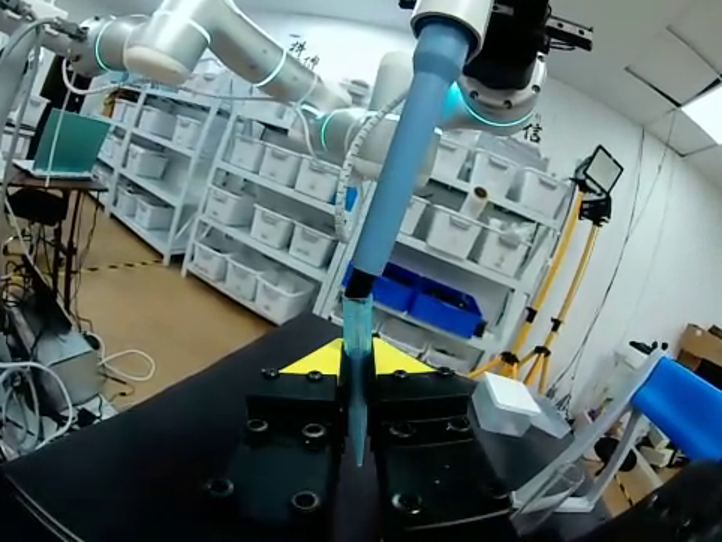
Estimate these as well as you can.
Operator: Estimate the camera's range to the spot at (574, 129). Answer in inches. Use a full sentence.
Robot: The camera is separated from the spot at (574, 129) by 75.4 in.
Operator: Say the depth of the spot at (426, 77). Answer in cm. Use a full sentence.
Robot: From where the picture was taken, the spot at (426, 77) is about 7.5 cm away.
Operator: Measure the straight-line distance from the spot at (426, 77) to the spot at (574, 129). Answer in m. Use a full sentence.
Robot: Measured point to point, the spot at (426, 77) and the spot at (574, 129) are 2.709 m apart.
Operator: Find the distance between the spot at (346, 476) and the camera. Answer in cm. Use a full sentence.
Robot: In camera coordinates, the spot at (346, 476) has a depth of 32.2 cm.
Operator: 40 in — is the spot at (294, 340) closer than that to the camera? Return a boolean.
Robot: true
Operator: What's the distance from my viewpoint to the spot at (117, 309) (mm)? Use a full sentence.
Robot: The z-distance from the camera to the spot at (117, 309) is 1448 mm.
